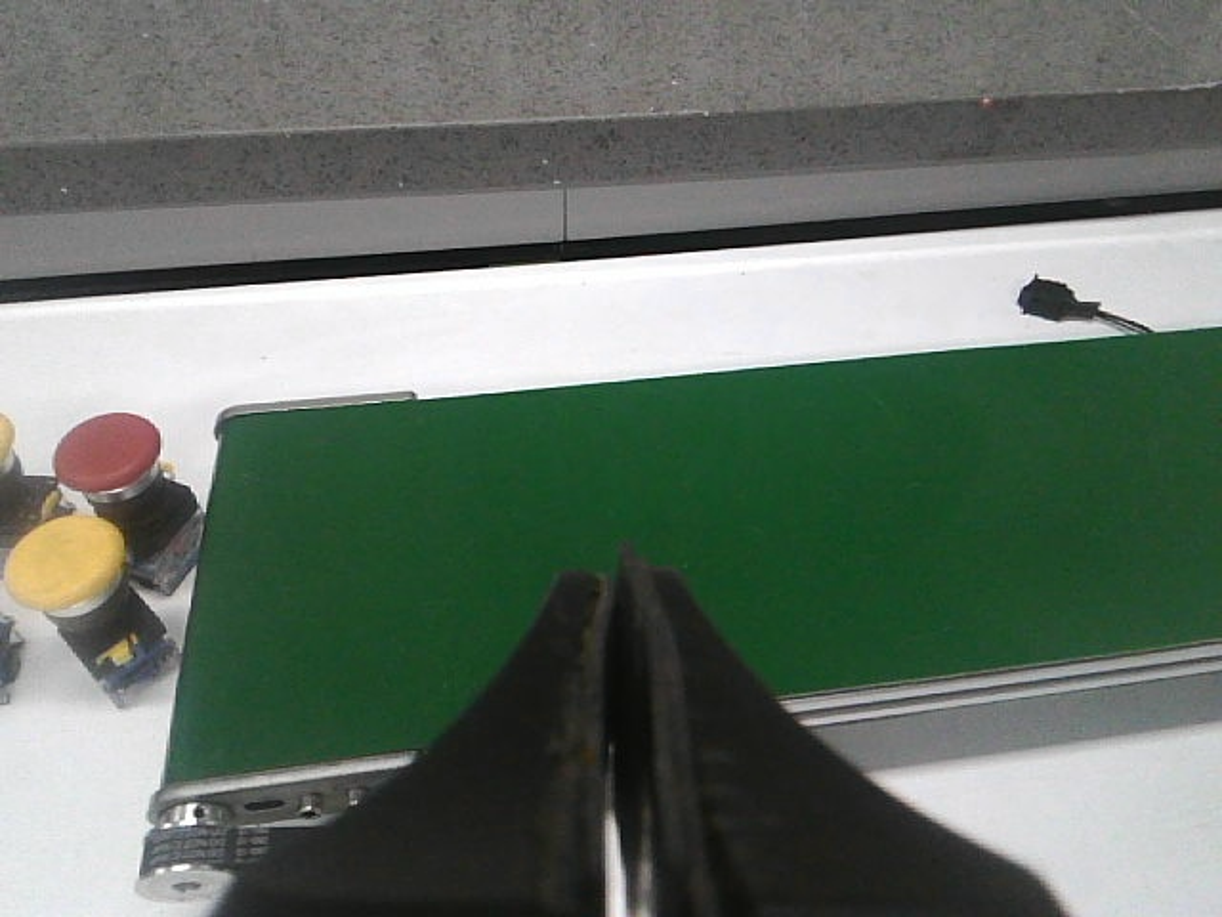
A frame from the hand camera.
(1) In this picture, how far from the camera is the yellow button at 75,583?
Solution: 31.9 cm.
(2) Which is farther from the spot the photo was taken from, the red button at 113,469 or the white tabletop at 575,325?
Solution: The white tabletop.
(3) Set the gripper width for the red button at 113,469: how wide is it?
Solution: 3.7 cm.
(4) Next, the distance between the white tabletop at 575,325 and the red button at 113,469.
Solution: 24.8 cm.
